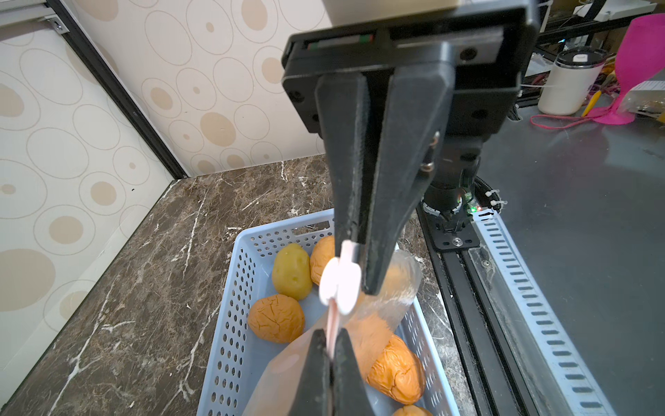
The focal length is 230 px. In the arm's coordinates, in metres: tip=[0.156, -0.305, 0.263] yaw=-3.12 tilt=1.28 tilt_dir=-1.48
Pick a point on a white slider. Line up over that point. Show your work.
White slider: at (340, 284)
Where the gripper would land: (330, 338)
Gap right in the image ≈ 0.009 m
Gap up in the image ≈ 0.009 m
Image right, in the arm's axes = (cos(yaw), sin(yaw)) = (cos(-3.12), sin(-3.12)) = (-1.000, -0.022)
Image up, in the arm's axes = (-sin(yaw), cos(yaw)) = (0.022, -1.000)
Move = gap right · image right + gap up · image up = 0.009 · (-1.000, -0.022) + 0.009 · (0.022, -1.000) = (-0.009, -0.009) m
New position = tip + move = (0.156, -0.305) + (-0.009, -0.009) = (0.147, -0.314) m
Distance to move = √((-0.009)² + (-0.009)²) = 0.013 m
Lined up to begin with (within 0.02 m)? 0.013 < 0.02, so yes
